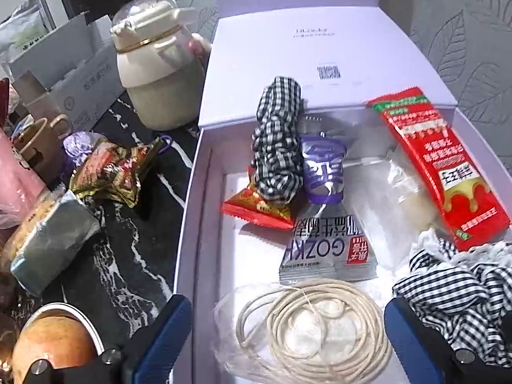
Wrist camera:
Measure the width of the black-and-white checked scrunchie near column 275, row 143 from the image. Measure in centimeters. Answer: I'd estimate 3.0 centimeters.
Estimate depth: the black-and-white checked scrunchie near column 275, row 143. Measure in centimeters. Answer: Estimated at 16.6 centimeters.
